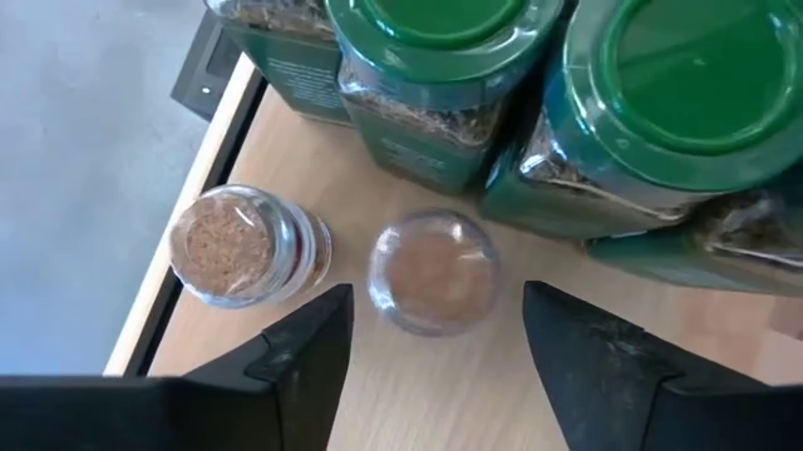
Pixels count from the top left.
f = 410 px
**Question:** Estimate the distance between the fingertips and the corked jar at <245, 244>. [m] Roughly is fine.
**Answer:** 0.06

